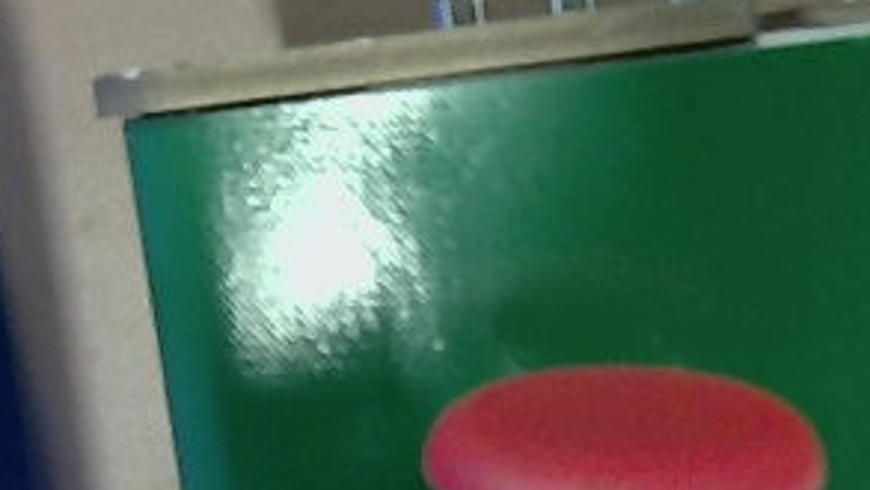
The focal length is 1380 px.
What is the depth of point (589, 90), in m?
0.17
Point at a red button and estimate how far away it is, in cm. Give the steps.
Location: (639, 467)
Edge pixels: (426, 469), (823, 469)
Size in the image = 823 - 426 = 397 px
Physical size ≈ 3.8 cm
Distance = focal length * physical size / size in the image = 1380 * 3.8 / 397 = 13.2 cm
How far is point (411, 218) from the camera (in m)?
0.17
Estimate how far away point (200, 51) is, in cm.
23.3
